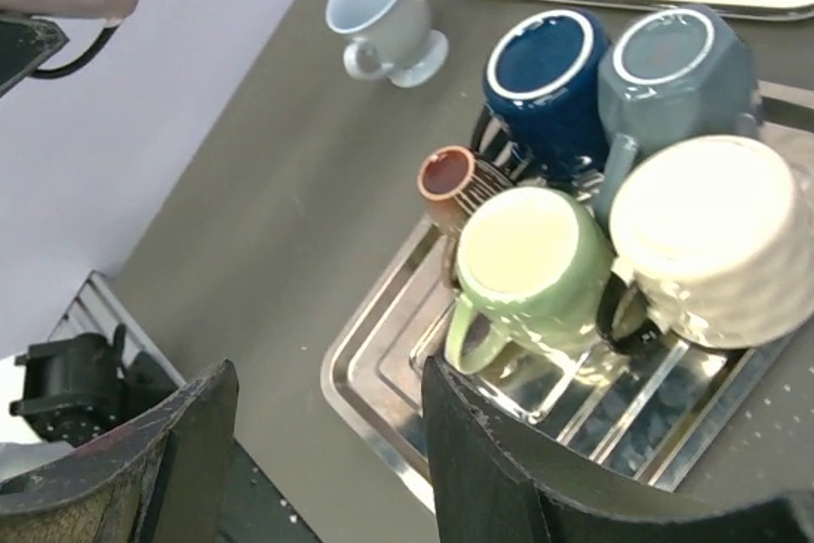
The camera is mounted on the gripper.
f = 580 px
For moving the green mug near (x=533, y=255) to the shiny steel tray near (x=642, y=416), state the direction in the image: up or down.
Down
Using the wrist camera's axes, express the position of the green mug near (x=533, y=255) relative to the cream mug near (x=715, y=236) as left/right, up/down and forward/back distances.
2.7 inches left, 0.2 inches down, 2.2 inches forward
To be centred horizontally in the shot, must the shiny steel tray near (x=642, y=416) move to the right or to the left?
Left
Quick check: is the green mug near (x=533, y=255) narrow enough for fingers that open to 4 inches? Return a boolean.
True
